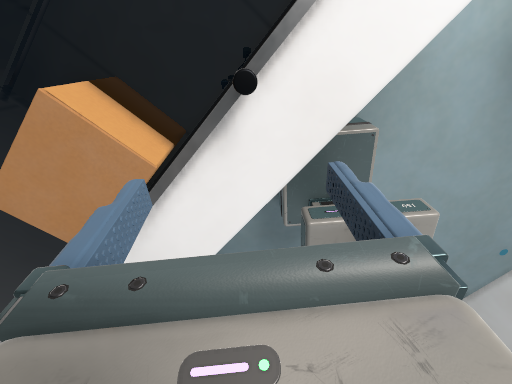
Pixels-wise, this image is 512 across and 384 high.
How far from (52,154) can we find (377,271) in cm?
44.4

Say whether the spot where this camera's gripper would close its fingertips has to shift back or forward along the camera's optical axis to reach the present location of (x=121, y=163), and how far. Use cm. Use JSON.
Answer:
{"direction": "forward", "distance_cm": 21.6}

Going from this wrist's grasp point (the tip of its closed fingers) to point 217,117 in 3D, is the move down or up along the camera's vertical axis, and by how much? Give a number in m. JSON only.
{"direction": "up", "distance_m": 0.123}

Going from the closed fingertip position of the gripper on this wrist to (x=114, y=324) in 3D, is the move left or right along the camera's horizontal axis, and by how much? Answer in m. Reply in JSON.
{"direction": "left", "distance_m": 0.022}

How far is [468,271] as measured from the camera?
6.247ft

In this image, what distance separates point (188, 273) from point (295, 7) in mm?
431

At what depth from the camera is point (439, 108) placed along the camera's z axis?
135.3cm

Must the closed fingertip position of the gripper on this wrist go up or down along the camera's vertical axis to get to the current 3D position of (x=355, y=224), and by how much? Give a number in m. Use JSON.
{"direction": "down", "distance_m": 0.020}

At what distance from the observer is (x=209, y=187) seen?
0.539m

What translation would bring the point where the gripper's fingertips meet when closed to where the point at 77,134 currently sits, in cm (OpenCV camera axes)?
(-23.3, -7.4, 19.3)

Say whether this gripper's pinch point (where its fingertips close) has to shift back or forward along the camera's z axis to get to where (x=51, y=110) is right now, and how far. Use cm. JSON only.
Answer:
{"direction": "forward", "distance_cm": 17.7}

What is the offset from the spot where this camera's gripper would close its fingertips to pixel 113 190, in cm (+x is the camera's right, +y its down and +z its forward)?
(-20.7, 0.2, 23.6)

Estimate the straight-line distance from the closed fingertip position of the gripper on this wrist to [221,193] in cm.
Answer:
38.7

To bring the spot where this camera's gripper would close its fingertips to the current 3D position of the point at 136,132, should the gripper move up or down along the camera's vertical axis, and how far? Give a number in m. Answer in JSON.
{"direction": "up", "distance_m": 0.090}

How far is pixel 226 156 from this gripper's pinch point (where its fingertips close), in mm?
354

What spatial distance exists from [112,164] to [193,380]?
39.4 cm

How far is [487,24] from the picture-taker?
1.185 m

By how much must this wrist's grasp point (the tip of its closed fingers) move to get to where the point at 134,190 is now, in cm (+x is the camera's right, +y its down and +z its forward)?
(-5.6, 0.4, -1.9)

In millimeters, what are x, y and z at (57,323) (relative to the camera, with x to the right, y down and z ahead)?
(-46, 31, 61)

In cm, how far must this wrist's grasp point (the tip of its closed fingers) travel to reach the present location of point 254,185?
37.6
